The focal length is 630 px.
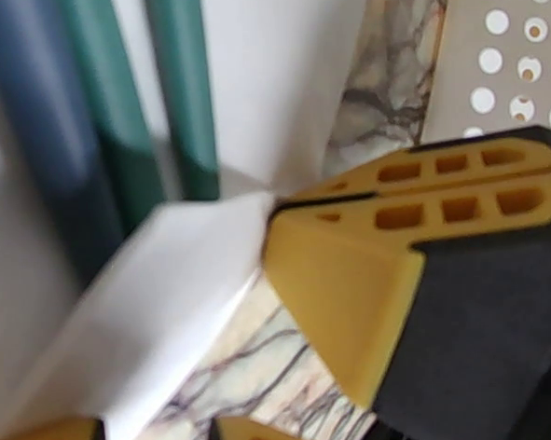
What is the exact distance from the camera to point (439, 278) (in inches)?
3.96

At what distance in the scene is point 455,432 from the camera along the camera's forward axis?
0.378 feet

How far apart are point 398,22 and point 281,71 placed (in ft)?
0.243

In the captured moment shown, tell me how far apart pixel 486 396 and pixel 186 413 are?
0.207 ft

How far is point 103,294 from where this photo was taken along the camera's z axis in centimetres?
8.3

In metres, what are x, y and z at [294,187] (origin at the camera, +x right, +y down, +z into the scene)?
(0.004, -0.007, 0.142)

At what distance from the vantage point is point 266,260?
0.427 feet

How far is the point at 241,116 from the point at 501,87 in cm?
13.6

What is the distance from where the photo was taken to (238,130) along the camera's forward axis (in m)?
0.113

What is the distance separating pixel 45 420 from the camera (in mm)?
84

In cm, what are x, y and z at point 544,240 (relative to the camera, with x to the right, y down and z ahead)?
(4.5, 0.5, 9.5)

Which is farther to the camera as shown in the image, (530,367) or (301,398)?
(301,398)

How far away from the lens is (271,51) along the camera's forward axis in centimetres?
11.5

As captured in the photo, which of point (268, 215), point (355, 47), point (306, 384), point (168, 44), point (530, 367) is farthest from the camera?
point (306, 384)

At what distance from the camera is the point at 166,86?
0.089 metres

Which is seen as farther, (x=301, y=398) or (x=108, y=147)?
(x=301, y=398)

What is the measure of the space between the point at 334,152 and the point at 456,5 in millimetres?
101

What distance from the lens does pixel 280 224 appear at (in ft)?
0.408

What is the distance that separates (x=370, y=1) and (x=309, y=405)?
0.448ft

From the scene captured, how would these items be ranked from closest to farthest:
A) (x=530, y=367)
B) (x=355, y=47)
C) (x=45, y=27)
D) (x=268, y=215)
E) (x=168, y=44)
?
1. (x=45, y=27)
2. (x=168, y=44)
3. (x=530, y=367)
4. (x=268, y=215)
5. (x=355, y=47)

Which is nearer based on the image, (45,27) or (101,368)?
(45,27)

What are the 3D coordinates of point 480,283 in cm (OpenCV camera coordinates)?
(3.5, 1.1, 10.0)

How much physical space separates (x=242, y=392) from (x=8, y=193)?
3.99 inches
